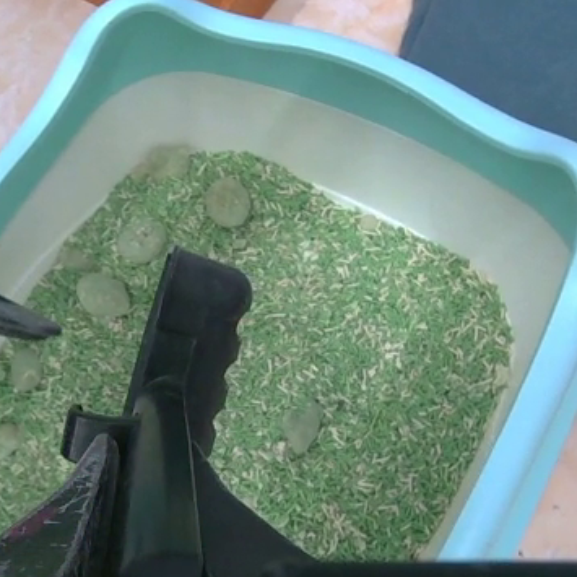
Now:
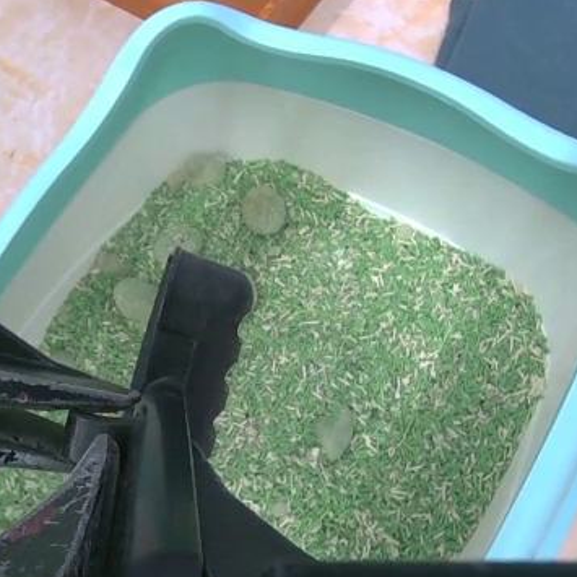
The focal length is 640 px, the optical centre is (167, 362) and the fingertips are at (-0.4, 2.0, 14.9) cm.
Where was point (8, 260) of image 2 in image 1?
out of view
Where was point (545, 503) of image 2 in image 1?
[501, 493]
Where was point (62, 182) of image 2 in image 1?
[17, 174]
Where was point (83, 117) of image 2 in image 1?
[38, 107]
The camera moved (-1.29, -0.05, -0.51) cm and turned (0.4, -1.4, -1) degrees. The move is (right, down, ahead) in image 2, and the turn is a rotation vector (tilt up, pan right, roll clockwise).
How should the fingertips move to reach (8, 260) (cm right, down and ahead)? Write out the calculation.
Match in image 1: out of view, so can't triangulate
Depth by eye ≈ 34.5 cm
Right of the camera = (x - centre x) * depth / focal length = (8 - 167) * 34.5 / 640 = -8.6 cm
Down from the camera = (y - centre y) * depth / focal length = (260 - 362) * 34.5 / 640 = -5.5 cm
From the fingertips = (right, down, depth) - fingertips = (-8.6, -5.5, 34.5) - (-0.4, 2.0, 14.9) = (-8.2, -7.5, 19.6) cm
Between the fingers? no
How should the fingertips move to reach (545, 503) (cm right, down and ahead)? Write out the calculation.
Match in image 1: (501, 493)
Lens distortion: small
Corrected for the turn = (501, 493) rotated by (-0.4, 1.4, 1) degrees = (519, 505)
Disparity in x = 519 - 545 = -26 px
Pixels from centre = 519 - 167 = 352 px
Depth = (focal length * move right - pixels from centre * move ahead) / disparity = (640 * (-1.29) - 352 * (-0.51)) / (-26) = (-825.6 - (-179.52)) / (-26) = -646.08 / (-26) = 24.8 cm
Right of the camera ≈ 14.9 cm
Down from the camera ≈ 5.5 cm
From the fingertips = (right, down, depth) - fingertips = (14.9, 5.5, 24.8) - (-0.4, 2.0, 14.9) = (15.3, 3.5, 9.9) cm
Between the fingers? no
